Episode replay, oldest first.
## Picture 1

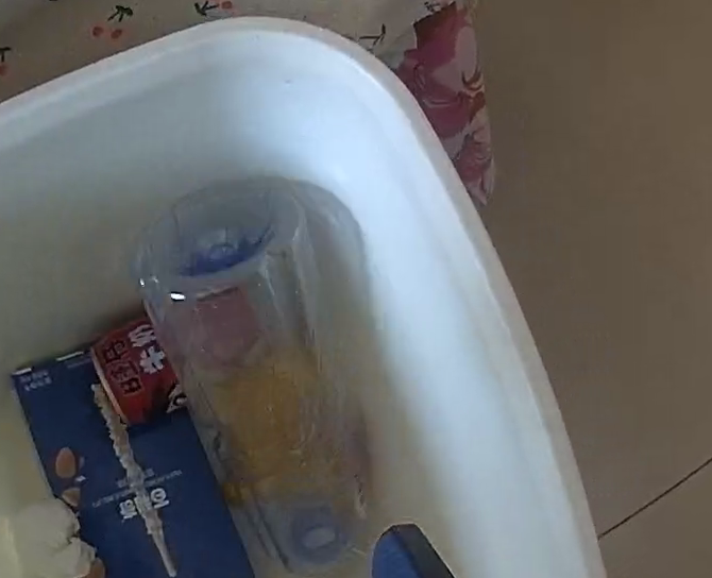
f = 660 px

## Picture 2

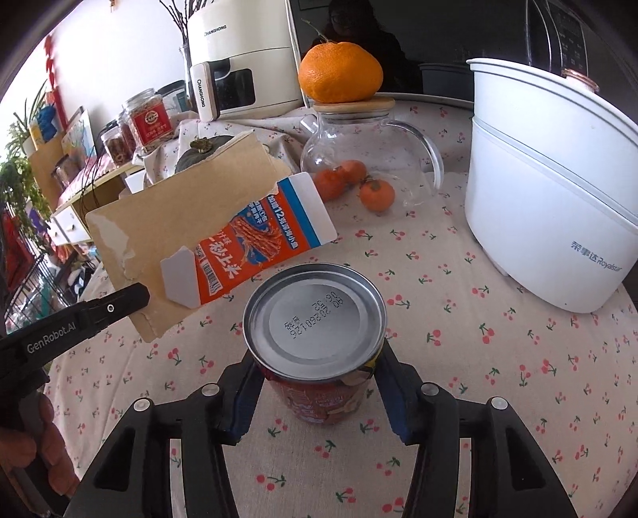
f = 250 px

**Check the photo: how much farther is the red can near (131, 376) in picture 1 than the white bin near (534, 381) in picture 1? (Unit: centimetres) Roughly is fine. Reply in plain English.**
16 cm, approximately.

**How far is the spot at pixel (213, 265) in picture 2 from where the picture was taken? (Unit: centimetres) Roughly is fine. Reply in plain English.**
Depth: 17 cm.

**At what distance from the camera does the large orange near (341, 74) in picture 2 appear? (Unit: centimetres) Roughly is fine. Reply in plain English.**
15 cm, roughly.

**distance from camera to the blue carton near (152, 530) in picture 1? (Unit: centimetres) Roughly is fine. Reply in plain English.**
It's about 33 cm away.

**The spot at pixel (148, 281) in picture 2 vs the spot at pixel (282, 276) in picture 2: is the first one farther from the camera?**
Yes

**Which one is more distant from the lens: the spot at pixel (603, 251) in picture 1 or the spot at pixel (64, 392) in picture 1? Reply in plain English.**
The more distant is the spot at pixel (603, 251) in picture 1.

